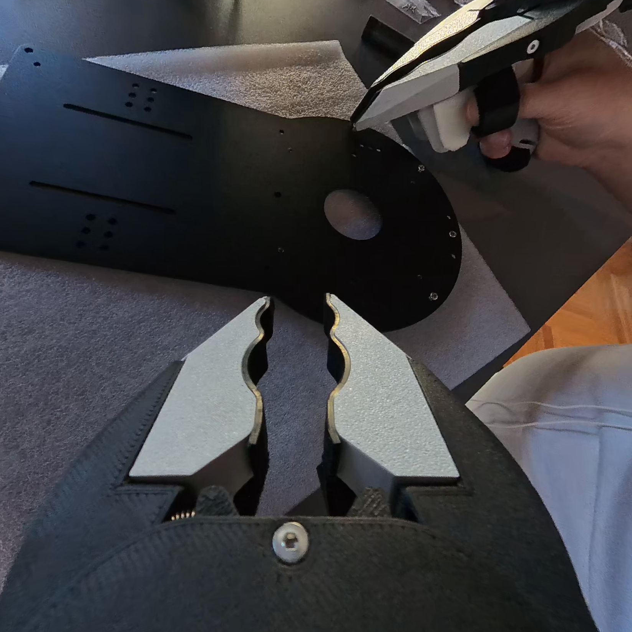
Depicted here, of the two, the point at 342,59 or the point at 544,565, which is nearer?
the point at 544,565

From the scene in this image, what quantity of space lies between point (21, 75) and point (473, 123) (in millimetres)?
273

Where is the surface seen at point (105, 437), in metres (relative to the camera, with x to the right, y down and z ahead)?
(-0.049, 0.028, 0.068)

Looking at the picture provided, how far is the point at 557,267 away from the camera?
0.268 m

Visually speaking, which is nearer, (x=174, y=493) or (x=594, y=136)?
(x=174, y=493)

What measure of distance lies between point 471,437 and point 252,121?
21.9cm

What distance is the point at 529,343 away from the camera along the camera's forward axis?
169.9cm

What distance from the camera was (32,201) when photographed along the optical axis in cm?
14.6

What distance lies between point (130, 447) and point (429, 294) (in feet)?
0.586

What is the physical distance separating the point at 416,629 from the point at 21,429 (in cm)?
15.2

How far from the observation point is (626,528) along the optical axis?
0.159 metres

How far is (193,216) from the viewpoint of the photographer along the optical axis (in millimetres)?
169

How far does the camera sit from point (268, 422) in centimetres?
14.9

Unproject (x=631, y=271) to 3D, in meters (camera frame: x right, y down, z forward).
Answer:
(2.153, -0.294, 2.253)

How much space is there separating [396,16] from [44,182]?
14.21 inches

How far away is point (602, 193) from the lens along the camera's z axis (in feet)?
1.089

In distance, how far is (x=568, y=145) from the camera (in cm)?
24.7

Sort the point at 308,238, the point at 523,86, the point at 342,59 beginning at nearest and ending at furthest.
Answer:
the point at 308,238, the point at 523,86, the point at 342,59

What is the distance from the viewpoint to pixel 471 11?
0.223 meters

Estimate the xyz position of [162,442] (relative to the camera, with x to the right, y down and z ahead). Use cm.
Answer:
(-3.5, 2.9, 6.8)

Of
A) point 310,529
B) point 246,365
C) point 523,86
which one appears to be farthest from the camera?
point 523,86

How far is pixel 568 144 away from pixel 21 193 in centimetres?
35.1
